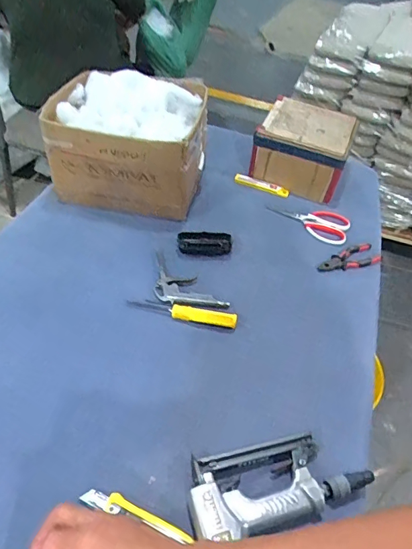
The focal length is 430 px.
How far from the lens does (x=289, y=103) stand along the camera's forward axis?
1117 mm

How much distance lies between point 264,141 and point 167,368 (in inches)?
23.02

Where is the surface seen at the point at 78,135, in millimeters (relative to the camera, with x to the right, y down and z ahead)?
(-243, -266, 825)

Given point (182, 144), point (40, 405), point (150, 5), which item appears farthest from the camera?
point (150, 5)

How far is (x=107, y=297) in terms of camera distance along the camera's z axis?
79.3 centimetres

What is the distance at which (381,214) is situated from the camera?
193.4cm

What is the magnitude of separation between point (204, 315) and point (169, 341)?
0.253 feet

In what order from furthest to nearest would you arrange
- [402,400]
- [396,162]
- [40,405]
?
[396,162], [402,400], [40,405]

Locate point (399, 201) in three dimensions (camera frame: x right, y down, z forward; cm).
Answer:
(85.0, -32.0, 189.6)

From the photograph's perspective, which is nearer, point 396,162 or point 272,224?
point 272,224

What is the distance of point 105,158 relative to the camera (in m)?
0.85

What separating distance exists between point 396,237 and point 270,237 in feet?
4.17

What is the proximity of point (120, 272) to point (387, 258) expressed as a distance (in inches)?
61.11

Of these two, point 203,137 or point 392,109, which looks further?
point 392,109

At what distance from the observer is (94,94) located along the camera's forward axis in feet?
2.99

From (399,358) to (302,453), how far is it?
1.32 m

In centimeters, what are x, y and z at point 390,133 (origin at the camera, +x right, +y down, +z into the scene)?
(75.7, -58.1, 177.5)

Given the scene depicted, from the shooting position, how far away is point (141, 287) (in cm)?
81.1

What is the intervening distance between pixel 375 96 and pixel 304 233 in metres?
0.99

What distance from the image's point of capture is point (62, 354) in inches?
28.17

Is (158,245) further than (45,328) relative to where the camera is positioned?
Yes

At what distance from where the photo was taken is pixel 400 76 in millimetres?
1595

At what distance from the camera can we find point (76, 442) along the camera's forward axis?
63.3 cm
